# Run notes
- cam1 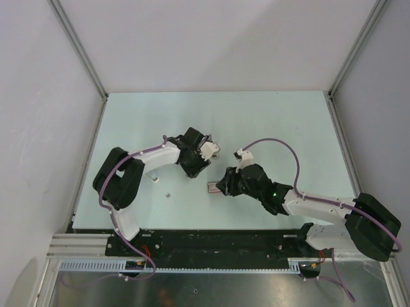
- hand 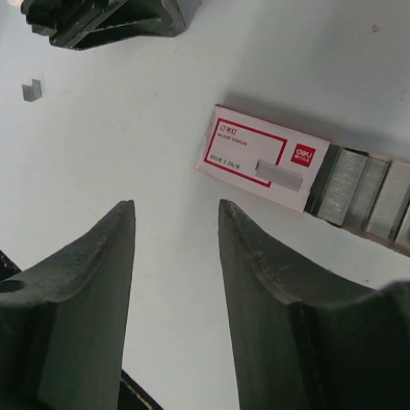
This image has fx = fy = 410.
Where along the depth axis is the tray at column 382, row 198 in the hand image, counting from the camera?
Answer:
185mm
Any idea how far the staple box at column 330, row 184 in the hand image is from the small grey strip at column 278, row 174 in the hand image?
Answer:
26mm
